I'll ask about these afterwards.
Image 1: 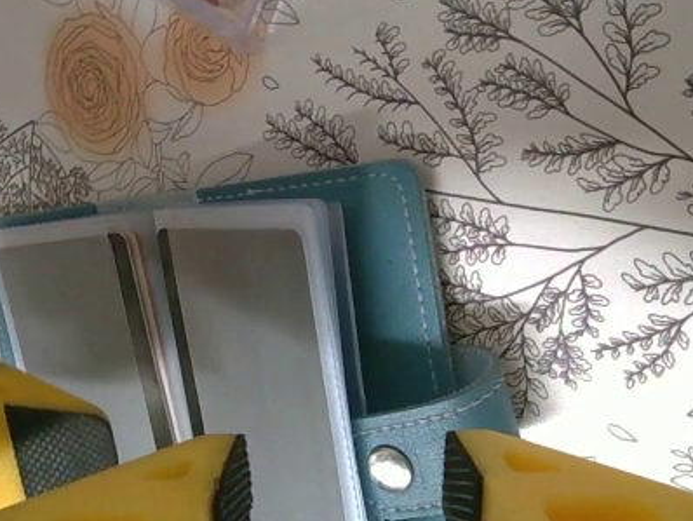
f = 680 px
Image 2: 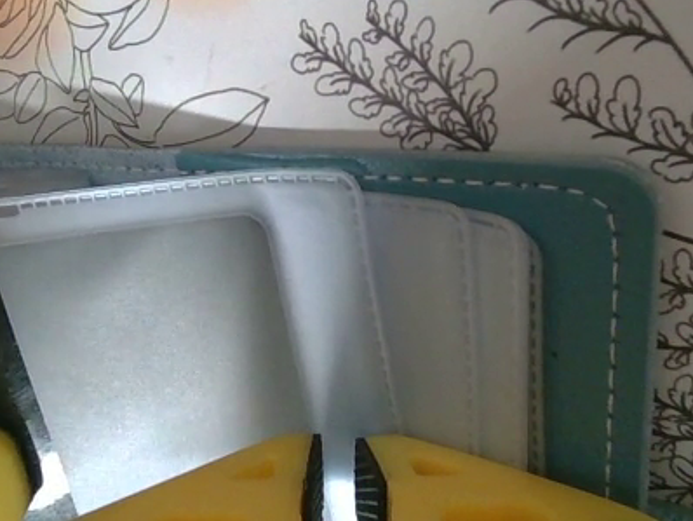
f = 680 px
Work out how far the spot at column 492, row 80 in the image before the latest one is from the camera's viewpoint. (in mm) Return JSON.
{"result_mm": 131}
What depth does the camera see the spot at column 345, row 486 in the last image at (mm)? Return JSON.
{"result_mm": 98}
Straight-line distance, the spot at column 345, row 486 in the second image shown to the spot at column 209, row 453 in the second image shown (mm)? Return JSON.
{"result_mm": 21}
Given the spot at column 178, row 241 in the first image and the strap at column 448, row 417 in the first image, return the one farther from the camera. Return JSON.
{"result": "spot at column 178, row 241 in the first image"}
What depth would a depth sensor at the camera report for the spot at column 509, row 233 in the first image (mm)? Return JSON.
{"result_mm": 138}
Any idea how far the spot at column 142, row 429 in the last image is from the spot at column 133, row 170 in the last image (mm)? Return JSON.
{"result_mm": 39}
